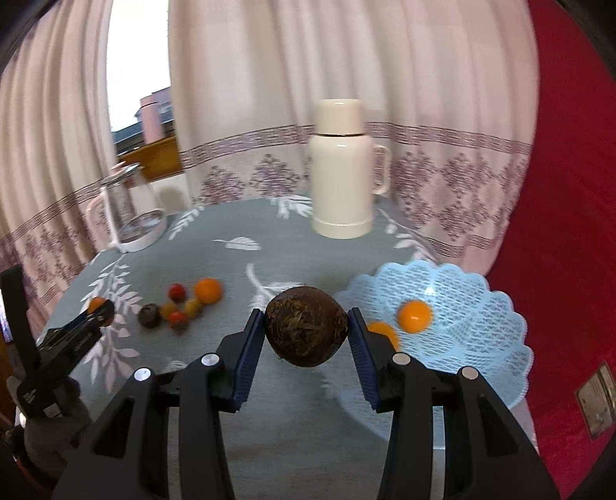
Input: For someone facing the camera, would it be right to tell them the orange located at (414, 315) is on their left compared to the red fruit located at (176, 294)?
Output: yes
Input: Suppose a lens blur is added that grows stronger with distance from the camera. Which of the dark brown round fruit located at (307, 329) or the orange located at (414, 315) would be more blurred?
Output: the orange
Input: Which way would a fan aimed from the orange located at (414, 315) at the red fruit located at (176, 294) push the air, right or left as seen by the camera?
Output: left
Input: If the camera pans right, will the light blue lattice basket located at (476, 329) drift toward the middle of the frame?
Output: yes
